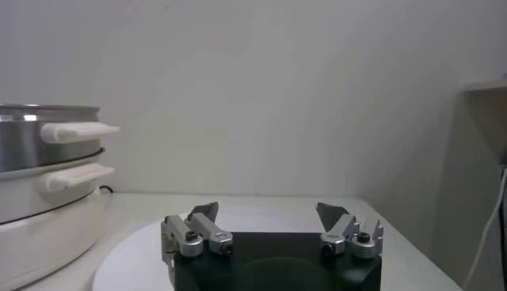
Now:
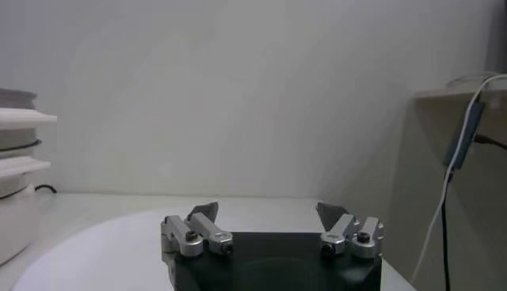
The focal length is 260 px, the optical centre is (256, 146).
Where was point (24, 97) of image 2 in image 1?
[90, 111]
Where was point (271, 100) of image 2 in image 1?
[308, 101]
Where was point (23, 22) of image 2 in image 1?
[83, 42]
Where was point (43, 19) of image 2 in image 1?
[99, 37]
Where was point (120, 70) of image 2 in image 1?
[164, 79]
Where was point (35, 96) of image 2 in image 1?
[98, 109]
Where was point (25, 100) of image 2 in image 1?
[91, 113]
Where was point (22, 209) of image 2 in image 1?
[92, 209]
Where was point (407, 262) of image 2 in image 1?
[459, 267]
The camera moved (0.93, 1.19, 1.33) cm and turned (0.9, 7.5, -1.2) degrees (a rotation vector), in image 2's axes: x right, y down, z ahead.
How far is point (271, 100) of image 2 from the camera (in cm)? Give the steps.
Same point in image 1: (308, 101)
Lens distortion: small
Corrected for the turn = (308, 101) rotated by (-0.9, -7.5, 1.2) degrees = (274, 107)
Disparity in y = 107 - 100 = 7 px, too small to triangulate
Estimated depth ~ 60.8 cm
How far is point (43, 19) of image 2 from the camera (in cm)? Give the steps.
Same point in image 1: (99, 37)
Lens distortion: small
Corrected for the turn = (99, 37) rotated by (-0.9, -7.5, 1.2) degrees = (52, 28)
Disparity in x = 52 - 43 = 9 px, too small to triangulate
Estimated depth ~ 55.7 cm
